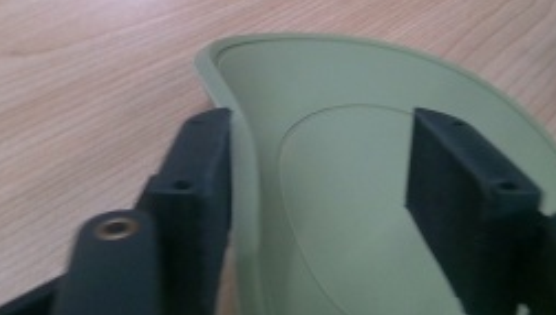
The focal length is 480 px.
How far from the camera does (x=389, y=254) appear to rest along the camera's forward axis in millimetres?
161

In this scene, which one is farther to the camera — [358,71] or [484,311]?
[358,71]

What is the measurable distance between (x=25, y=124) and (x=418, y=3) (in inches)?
7.33

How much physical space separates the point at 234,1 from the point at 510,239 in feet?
0.557

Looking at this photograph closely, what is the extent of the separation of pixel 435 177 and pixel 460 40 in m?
0.162

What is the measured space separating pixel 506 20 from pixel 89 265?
0.809ft

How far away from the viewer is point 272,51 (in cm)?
18.6

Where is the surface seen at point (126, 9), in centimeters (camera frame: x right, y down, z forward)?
(-6.4, -6.2, 19.7)

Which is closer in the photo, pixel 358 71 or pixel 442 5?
pixel 358 71

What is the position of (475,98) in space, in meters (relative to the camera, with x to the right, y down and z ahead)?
(0.080, -0.024, 0.194)

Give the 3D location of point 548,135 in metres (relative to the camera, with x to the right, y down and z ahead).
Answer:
(0.106, -0.009, 0.189)

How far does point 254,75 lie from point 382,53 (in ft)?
0.182

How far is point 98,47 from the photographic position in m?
0.184

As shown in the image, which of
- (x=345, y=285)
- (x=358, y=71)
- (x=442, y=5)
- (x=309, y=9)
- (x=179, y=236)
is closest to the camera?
(x=179, y=236)

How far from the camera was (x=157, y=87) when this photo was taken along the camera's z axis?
0.592ft

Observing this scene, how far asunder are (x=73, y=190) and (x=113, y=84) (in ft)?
0.146

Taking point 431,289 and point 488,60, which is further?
point 488,60

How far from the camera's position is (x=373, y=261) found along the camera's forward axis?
0.158 m

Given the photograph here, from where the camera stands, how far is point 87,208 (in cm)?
15.2

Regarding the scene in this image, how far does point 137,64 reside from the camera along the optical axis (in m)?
0.184

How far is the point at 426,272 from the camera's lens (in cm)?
16.0

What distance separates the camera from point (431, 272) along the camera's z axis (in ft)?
0.528

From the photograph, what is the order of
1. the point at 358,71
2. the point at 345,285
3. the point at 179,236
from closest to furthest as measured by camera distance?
1. the point at 179,236
2. the point at 345,285
3. the point at 358,71
